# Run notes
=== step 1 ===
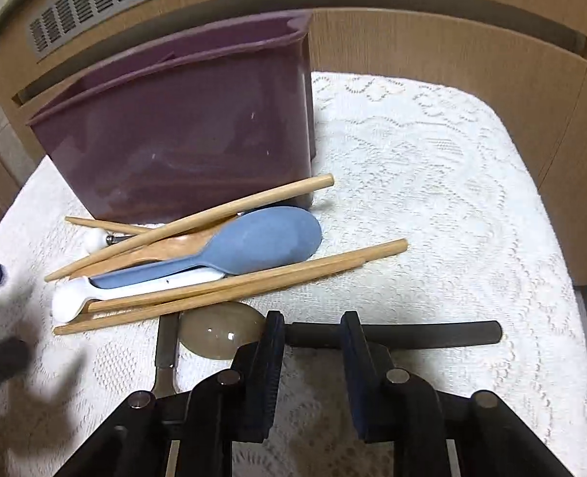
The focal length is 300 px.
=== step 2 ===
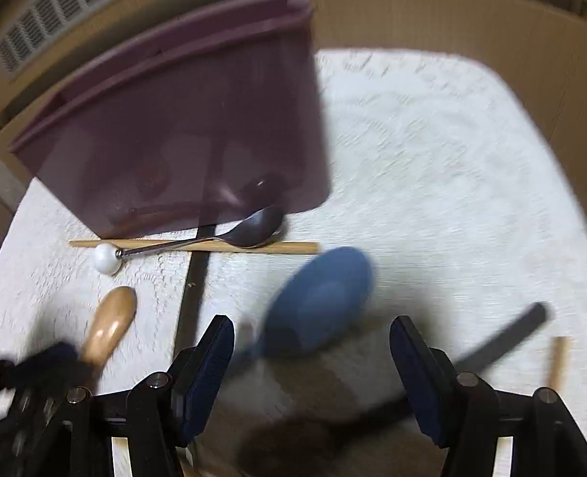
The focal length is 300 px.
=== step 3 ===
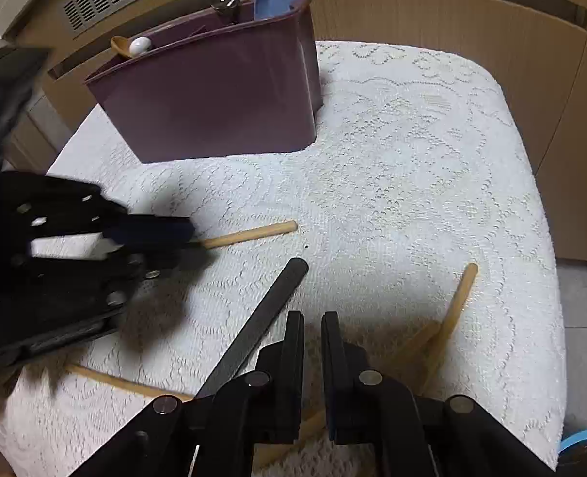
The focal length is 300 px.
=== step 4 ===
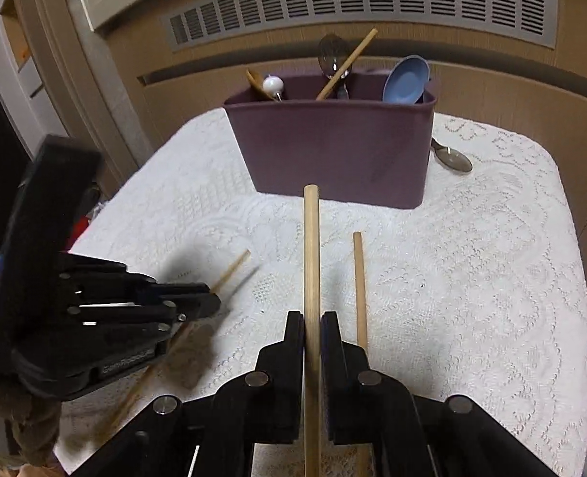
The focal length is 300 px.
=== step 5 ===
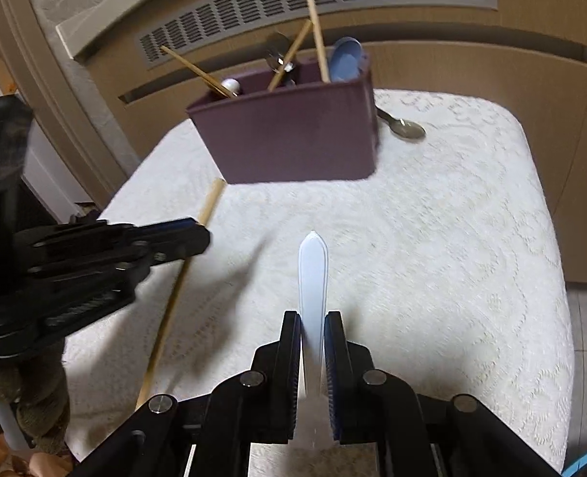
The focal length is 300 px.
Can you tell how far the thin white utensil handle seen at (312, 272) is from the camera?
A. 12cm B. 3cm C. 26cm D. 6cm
A. 12cm
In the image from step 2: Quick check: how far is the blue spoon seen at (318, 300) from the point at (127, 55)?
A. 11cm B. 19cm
B. 19cm
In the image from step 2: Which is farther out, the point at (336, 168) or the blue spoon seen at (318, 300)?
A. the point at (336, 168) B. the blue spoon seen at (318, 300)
A. the point at (336, 168)
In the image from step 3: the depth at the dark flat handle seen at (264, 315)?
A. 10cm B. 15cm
B. 15cm
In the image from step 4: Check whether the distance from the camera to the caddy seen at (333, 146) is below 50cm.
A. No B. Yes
B. Yes
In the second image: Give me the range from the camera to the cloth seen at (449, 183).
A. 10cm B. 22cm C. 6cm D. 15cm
D. 15cm
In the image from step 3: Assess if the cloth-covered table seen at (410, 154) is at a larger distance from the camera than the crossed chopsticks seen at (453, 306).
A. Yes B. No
A. Yes
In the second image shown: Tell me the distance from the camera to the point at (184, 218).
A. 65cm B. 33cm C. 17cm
C. 17cm
